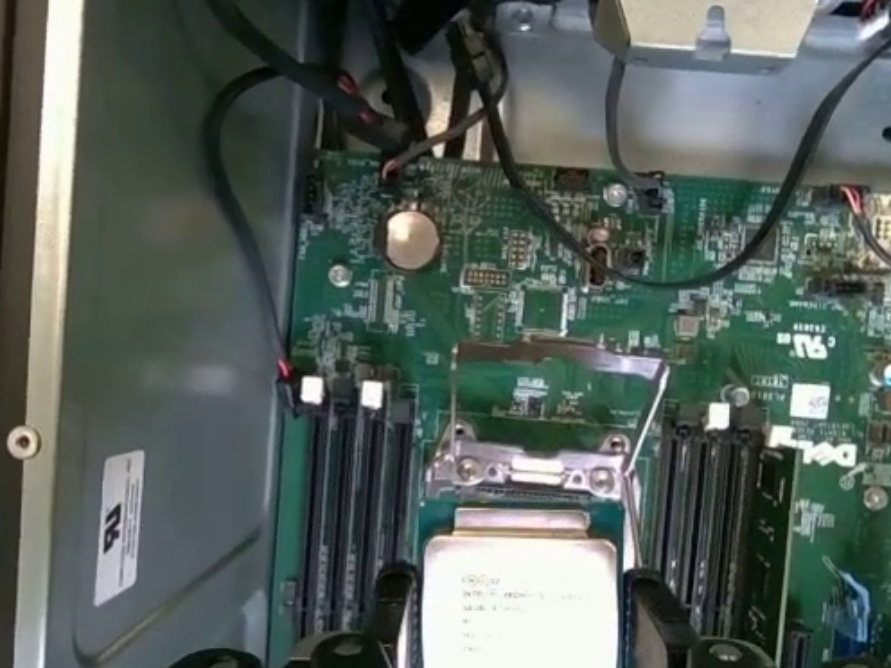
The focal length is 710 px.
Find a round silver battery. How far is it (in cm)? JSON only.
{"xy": [410, 239], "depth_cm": 24.8}
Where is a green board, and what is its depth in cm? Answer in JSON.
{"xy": [732, 297], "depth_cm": 25.0}
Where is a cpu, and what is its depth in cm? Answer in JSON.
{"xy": [520, 629], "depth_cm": 14.4}
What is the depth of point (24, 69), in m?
0.101
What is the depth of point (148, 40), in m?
0.142
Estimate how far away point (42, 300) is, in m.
0.103
